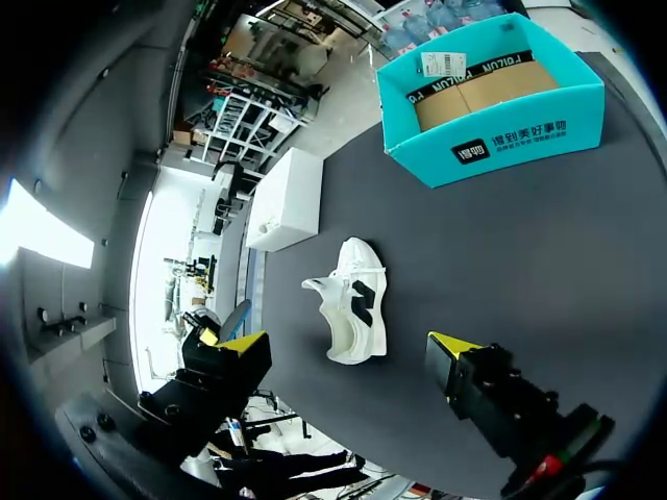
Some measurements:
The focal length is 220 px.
The real-world distance between point 461,402 and point 424,248 is approximately 38.3 cm.
Of point 343,175 and point 401,423, the lower depth value goes to point 401,423.
The camera is separated from point 456,286 by 35.8 cm.
